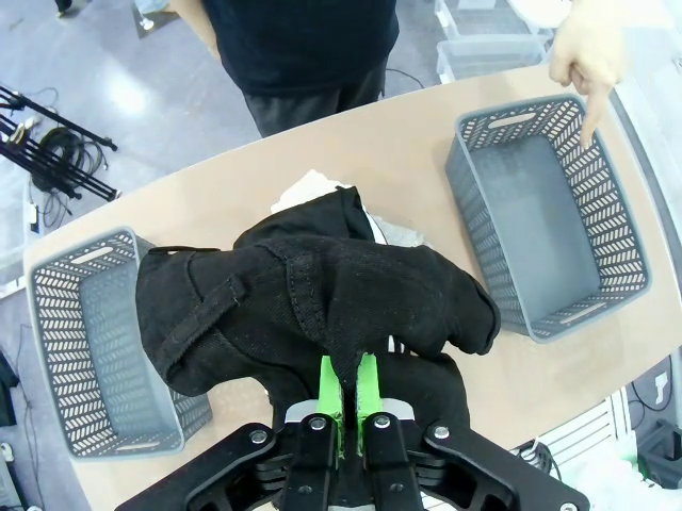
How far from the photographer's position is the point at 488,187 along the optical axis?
22.05 inches

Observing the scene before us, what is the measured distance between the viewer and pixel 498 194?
1.831 ft

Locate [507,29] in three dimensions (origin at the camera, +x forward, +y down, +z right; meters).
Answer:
(1.562, -1.143, 0.846)

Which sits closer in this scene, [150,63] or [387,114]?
[387,114]

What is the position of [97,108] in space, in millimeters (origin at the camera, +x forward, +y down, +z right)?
(1636, -784, -1272)

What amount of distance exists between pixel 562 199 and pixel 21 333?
88.52 inches

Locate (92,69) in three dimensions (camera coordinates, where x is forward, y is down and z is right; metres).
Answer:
(1.683, -1.068, -1.409)

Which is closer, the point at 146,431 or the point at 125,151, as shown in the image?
the point at 146,431

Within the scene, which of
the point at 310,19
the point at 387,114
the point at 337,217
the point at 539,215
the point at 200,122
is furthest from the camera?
the point at 200,122

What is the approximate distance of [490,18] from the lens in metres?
1.573

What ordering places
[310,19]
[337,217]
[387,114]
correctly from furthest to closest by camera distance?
1. [387,114]
2. [310,19]
3. [337,217]

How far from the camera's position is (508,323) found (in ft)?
1.610

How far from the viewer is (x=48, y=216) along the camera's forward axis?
155.3 centimetres

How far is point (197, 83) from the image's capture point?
1.615 meters

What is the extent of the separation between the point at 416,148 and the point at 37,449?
7.231 ft

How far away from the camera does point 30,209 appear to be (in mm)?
1437

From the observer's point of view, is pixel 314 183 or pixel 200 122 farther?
pixel 200 122

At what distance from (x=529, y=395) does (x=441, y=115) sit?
0.468 meters

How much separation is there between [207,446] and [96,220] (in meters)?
0.433

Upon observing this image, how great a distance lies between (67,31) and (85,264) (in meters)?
2.403

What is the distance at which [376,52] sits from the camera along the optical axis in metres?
0.655

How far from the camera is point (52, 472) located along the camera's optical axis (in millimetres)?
1340

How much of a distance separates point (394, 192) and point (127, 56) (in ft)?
6.360
